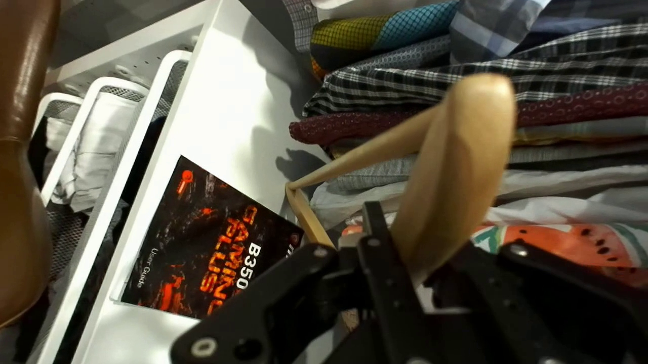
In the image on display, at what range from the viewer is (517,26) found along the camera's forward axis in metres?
0.245

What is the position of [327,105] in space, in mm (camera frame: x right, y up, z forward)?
(1, 79, 370)

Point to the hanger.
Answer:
[458, 156]

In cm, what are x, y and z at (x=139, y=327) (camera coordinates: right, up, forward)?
(-17.7, -13.6, 35.1)

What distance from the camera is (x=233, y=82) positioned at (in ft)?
1.360

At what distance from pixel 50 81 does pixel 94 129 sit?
0.247 metres

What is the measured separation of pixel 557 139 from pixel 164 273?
0.364 metres

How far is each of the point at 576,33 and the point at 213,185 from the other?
1.124 feet

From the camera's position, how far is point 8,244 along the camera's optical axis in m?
0.380

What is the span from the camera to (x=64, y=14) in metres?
0.778

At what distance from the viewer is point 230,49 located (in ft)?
1.348

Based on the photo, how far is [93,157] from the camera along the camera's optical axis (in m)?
0.582

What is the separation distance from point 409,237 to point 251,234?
1.177ft

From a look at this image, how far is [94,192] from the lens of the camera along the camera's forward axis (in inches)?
22.89

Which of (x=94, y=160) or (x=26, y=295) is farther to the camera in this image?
(x=94, y=160)

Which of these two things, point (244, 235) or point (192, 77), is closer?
point (192, 77)

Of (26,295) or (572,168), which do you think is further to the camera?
(26,295)

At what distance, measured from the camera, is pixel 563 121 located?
26.2cm
